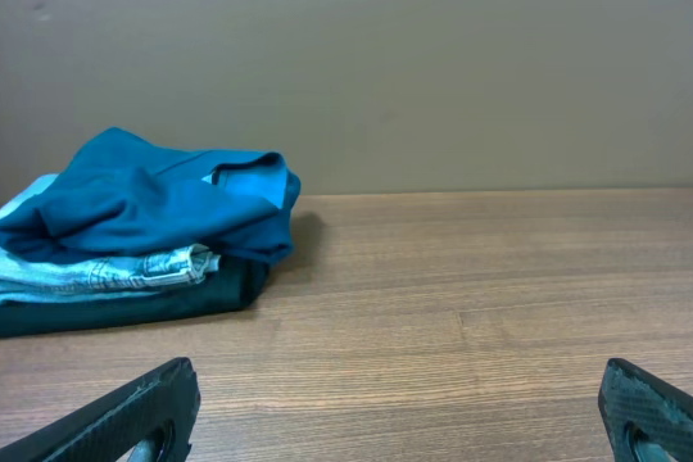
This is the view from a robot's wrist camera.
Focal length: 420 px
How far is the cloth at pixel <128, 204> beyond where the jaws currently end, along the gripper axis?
10 inches
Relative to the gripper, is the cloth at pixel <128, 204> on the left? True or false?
True
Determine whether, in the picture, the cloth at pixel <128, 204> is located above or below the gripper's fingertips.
Above
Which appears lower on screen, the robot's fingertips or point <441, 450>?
Point <441, 450>
